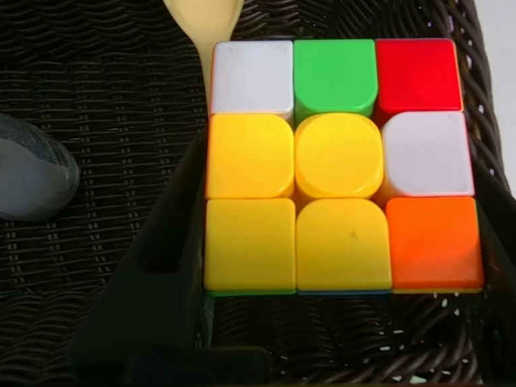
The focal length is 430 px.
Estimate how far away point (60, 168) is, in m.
0.202
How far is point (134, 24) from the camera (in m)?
0.224
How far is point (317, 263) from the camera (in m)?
0.093
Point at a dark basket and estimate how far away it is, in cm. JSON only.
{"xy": [13, 5], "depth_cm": 19.9}
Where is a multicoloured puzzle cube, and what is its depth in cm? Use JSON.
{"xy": [340, 208], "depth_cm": 9.6}
